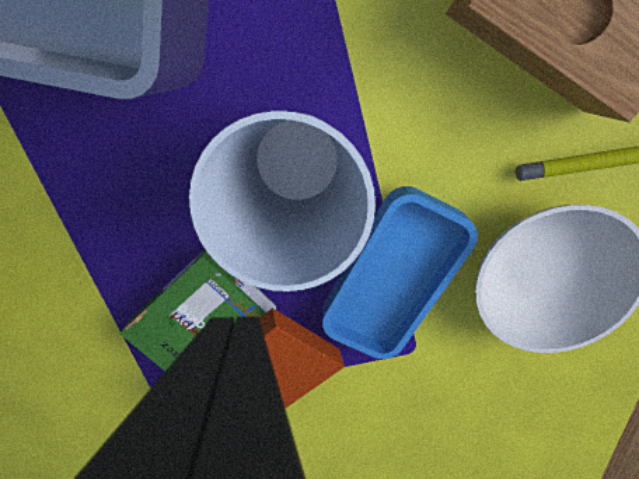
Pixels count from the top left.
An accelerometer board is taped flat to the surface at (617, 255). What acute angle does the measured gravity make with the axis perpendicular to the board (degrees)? 52
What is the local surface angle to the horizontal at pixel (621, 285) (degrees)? 60
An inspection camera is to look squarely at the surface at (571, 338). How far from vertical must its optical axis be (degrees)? 69
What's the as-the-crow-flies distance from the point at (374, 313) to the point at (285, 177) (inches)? 4.7
